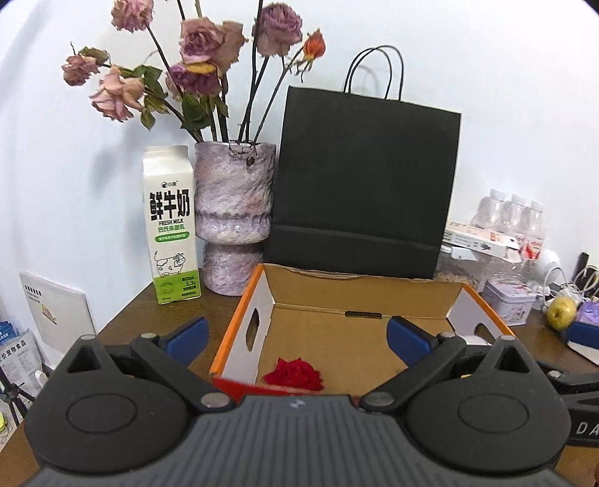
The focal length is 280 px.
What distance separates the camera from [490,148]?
425mm

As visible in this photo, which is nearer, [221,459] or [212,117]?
[221,459]

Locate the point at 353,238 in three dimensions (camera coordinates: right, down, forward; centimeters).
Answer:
(7.9, -1.7, 39.3)

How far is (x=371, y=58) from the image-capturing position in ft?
1.303

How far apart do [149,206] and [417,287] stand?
0.406 meters

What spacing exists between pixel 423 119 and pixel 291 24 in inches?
8.39

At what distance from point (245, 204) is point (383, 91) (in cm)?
31.0

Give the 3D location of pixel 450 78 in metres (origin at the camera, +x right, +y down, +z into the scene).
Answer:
(0.284, -0.317, 0.390)

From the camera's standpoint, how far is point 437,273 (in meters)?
0.411

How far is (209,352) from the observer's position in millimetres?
312

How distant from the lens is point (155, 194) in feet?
1.107

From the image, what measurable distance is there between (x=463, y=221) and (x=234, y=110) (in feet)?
1.584

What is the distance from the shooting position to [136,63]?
417mm

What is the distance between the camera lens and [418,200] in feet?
1.191

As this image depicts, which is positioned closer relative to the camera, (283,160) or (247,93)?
(283,160)

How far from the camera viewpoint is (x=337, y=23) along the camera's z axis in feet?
1.234

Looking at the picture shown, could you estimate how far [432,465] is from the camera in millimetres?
36

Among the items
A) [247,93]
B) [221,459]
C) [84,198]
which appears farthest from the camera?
[84,198]

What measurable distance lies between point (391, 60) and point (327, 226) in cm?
32.9

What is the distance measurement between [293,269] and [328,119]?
21.5cm

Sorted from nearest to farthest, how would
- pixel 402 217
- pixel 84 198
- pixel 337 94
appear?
pixel 337 94, pixel 402 217, pixel 84 198

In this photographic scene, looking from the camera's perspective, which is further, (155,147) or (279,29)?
(155,147)

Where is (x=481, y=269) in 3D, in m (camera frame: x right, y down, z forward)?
(0.310, 0.033, 0.398)
